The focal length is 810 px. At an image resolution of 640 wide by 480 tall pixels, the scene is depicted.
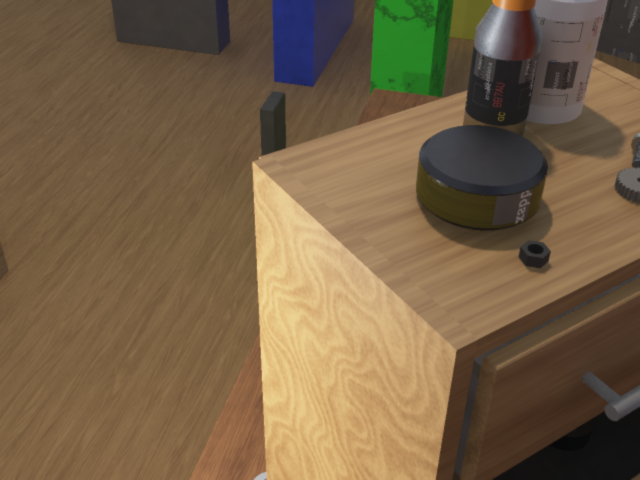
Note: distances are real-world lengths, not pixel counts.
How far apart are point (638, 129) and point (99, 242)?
2277 millimetres

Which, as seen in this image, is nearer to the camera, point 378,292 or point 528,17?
point 378,292

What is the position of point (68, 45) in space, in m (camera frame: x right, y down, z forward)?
(-1.210, -0.936, 3.910)

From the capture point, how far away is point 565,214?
54.6 cm

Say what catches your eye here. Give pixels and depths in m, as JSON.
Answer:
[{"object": "can", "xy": [481, 177], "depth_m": 0.517}]

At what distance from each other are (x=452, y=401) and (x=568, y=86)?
285 mm

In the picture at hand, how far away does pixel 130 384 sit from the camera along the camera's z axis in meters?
2.20

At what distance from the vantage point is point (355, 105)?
136.49 inches

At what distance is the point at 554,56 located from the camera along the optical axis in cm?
60.9

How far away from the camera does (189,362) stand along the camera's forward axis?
2.27m

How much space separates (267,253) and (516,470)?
29.0cm

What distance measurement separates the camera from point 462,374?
18.15 inches

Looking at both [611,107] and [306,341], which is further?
[611,107]

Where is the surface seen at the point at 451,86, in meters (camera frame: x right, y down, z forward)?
(0.586, -0.684, 3.618)

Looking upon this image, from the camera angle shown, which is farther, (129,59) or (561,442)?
(129,59)

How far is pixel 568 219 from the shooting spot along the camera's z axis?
1.777 ft

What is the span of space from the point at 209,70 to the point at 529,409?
3386 mm

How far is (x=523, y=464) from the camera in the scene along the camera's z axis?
70.3 cm
